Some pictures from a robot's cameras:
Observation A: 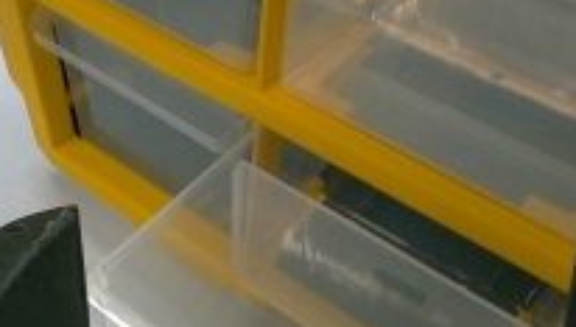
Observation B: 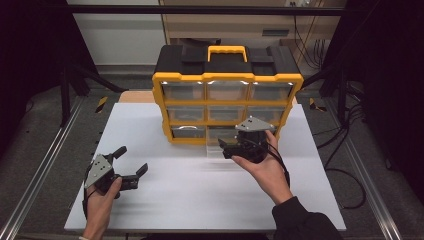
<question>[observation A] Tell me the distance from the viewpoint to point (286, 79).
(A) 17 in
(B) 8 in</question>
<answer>B</answer>
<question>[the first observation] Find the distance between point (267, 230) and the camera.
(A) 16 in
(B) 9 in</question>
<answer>B</answer>
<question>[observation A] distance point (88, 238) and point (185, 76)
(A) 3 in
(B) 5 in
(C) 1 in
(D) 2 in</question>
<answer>B</answer>
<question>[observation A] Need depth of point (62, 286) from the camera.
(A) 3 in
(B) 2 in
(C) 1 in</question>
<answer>A</answer>
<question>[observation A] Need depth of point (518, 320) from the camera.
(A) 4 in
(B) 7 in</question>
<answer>B</answer>
